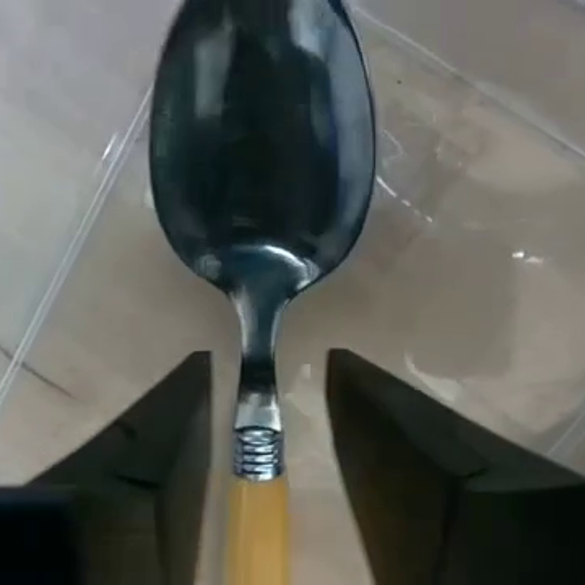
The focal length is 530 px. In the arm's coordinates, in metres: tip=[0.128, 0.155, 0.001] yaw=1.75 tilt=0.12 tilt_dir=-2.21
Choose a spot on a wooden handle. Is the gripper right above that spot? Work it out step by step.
Wooden handle: pixel (259, 519)
Spot straight below the gripper: (282, 380)
Error right in the picture: about -0.004 m
Error up in the picture: about -0.030 m
Picture right, in the arm's axes = (cos(yaw), sin(yaw)) = (cos(1.75), sin(1.75)) = (-0.178, 0.984)
Picture up, in the arm's axes = (-sin(yaw), cos(yaw)) = (-0.984, -0.178)
Move = error right * picture right + error up * picture up = -0.004 * (-0.178, 0.984) + (-0.030) * (-0.984, -0.178) = (0.030, 0.001) m
Target = tip + move = (0.128, 0.155) + (0.030, 0.001) = (0.158, 0.156) m
Distance to move = sqrt(0.030^2 + 0.001^2) = 0.030 m
Lined up (within 0.02 m)? 0.030 >= 0.02, so no
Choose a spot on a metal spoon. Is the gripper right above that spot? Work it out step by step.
Metal spoon: pixel (262, 135)
Spot straight below the gripper: (282, 380)
Error right in the picture: about -0.005 m
Error up in the picture: about 0.048 m
Picture right, in the arm's axes = (cos(yaw), sin(yaw)) = (cos(1.75), sin(1.75)) = (-0.178, 0.984)
Picture up, in the arm's axes = (-sin(yaw), cos(yaw)) = (-0.984, -0.178)
Move = error right * picture right + error up * picture up = -0.005 * (-0.178, 0.984) + 0.048 * (-0.984, -0.178) = (-0.046, -0.013) m
Target = tip + move = (0.128, 0.155) + (-0.046, -0.013) = (0.082, 0.142) m
Distance to move = sqrt((-0.046)^2 + (-0.013)^2) = 0.048 m
Lined up (within 0.02 m)? 0.048 >= 0.02, so no
